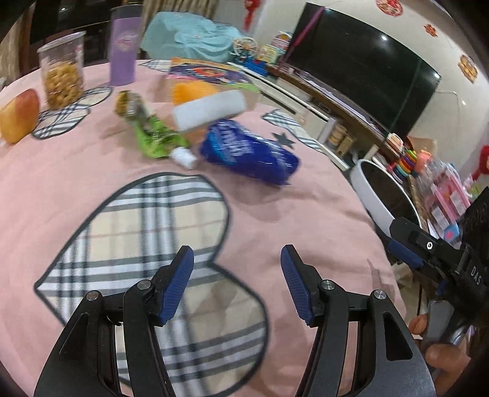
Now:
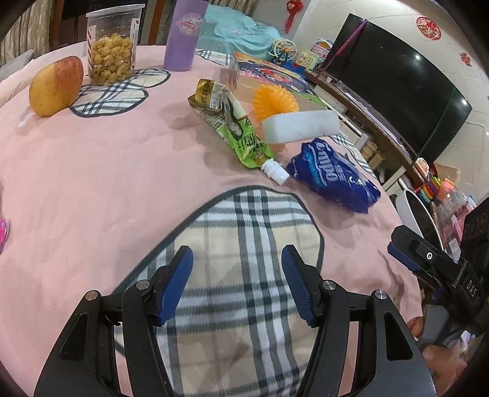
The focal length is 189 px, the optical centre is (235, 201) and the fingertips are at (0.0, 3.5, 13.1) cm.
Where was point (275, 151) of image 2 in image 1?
[190, 140]
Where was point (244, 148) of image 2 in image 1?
[152, 142]
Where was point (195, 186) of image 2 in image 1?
[109, 181]
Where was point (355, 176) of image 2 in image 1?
[265, 147]
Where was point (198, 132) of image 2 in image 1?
[122, 137]
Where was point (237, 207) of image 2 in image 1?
[141, 192]
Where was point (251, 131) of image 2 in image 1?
[159, 126]
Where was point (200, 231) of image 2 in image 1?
[108, 215]
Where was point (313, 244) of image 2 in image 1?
[216, 219]
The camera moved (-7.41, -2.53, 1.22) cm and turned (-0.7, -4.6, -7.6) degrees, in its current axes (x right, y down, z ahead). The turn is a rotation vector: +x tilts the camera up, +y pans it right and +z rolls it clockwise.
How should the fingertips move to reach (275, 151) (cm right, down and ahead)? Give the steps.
In image 1: (190, 140)
Lens distortion: small
Without the rotation = (190, 140) rotated by (0.7, 4.6, 7.6) degrees = (214, 134)
Disparity in x = 214 − 275 = -61 px
Pixels from centre = 214 − 235 = -21 px
Depth = (focal length × move right − pixels from centre × move ahead) ÷ disparity = (189 × (-7.41) − (-21) × 1.22) ÷ (-61) = (-1400.49 − (-25.62)) ÷ (-61) = -1374.87 ÷ (-61) = 22.5 cm
Right of the camera ≈ 5.0 cm
Down from the camera ≈ -6.2 cm
From the fingertips = (right, down, depth) − fingertips = (5.0, -6.2, 22.5) − (0.0, 3.5, 13.1) = (5.0, -9.7, 9.4) cm
If I closed now, would that point be between the fingertips? no
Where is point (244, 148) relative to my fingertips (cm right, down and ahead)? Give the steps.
In image 1: (152, 142)
Lens distortion: too large to triangulate
Depth by eye ≈ 17.5 cm
Right of the camera = (x − centre x) × depth ÷ focal length = (244 − 235) × 17.5 ÷ 189 = 0.8 cm
Down from the camera = (y − centre y) × depth ÷ focal length = (148 − 201) × 17.5 ÷ 189 = -4.9 cm
From the fingertips = (right, down, depth) − fingertips = (0.8, -4.9, 17.5) − (0.0, 3.5, 13.1) = (0.8, -8.4, 4.4) cm
If I closed now, would that point be between the fingertips? no
